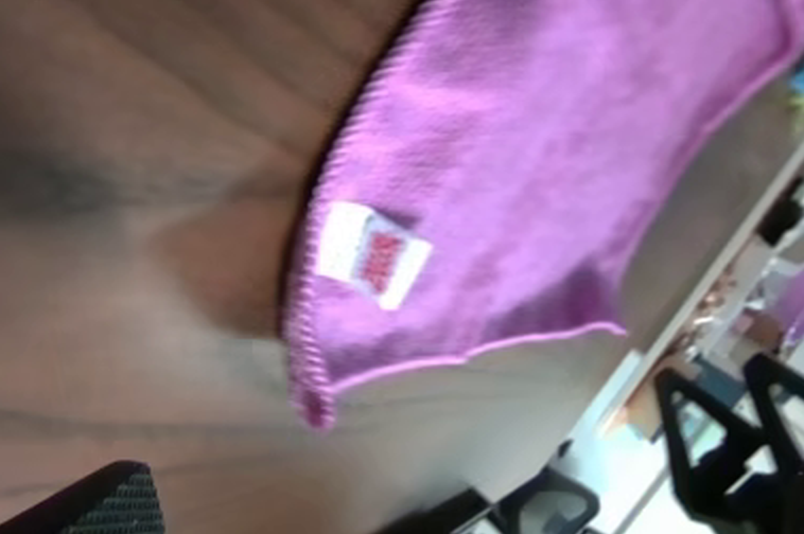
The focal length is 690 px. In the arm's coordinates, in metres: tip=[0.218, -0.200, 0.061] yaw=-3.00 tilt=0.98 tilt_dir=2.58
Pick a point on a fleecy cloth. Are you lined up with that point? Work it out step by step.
Fleecy cloth: at (622, 9)
Going straight down, the gripper lands at: (142, 199)
Offset right in the picture ≈ 0.157 m
Offset up in the picture ≈ -0.053 m (measured parallel to the ground, though from here the point appears above the landing spot)
Picture right, in the arm's axes = (cos(yaw), sin(yaw)) = (cos(-3.00), sin(-3.00)) = (-0.990, -0.141)
Picture up, in the arm's axes = (-sin(yaw), cos(yaw)) = (0.141, -0.990)
Move = offset right × picture right + offset up × picture up = 0.157 × (-0.990, -0.141) + (-0.053) × (0.141, -0.990) = (-0.163, 0.030) m
Target = tip + move = (0.218, -0.200) + (-0.163, 0.030) = (0.055, -0.170) m
Length of the move = √((-0.163)² + 0.030²) = 0.166 m
Lined up (within 0.02 m)? 0.166 ≥ 0.02, so no
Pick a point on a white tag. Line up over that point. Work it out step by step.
White tag: at (374, 255)
Going straight down, the gripper lands at: (142, 199)
Offset right in the picture ≈ 0.037 m
Offset up in the picture ≈ -0.052 m
Picture right, in the arm's axes = (cos(yaw), sin(yaw)) = (cos(-3.00), sin(-3.00)) = (-0.990, -0.141)
Picture up, in the arm's axes = (-sin(yaw), cos(yaw)) = (0.141, -0.990)
Move = offset right × picture right + offset up × picture up = 0.037 × (-0.990, -0.141) + (-0.052) × (0.141, -0.990) = (-0.044, 0.046) m
Target = tip + move = (0.218, -0.200) + (-0.044, 0.046) = (0.174, -0.154) m
Length of the move = √((-0.044)² + 0.046²) = 0.064 m
Lined up before moving (within 0.02 m)? 0.064 ≥ 0.02, so no
